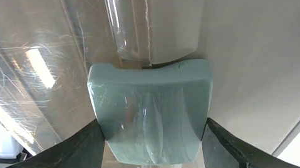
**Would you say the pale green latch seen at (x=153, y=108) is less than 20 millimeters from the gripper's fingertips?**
no

